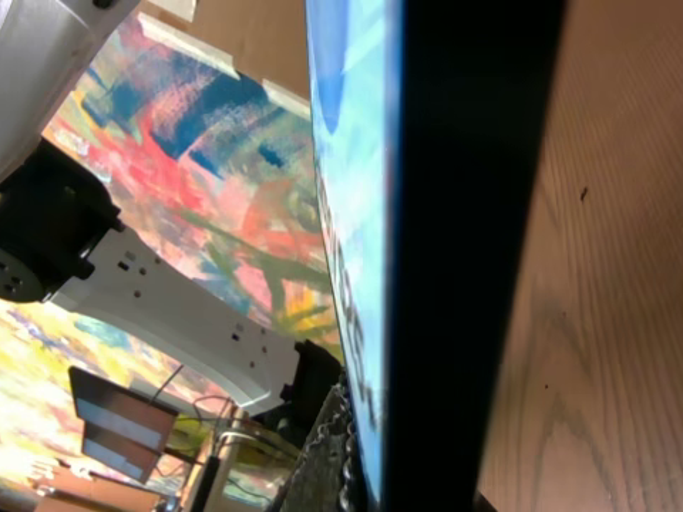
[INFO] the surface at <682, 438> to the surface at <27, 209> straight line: 16.0 inches.
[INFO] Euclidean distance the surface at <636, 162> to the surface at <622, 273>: 3.8 inches.
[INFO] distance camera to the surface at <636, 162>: 13.8 inches.
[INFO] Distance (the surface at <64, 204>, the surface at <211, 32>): 23.6 inches.
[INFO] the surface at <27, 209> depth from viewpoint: 11.9 inches.
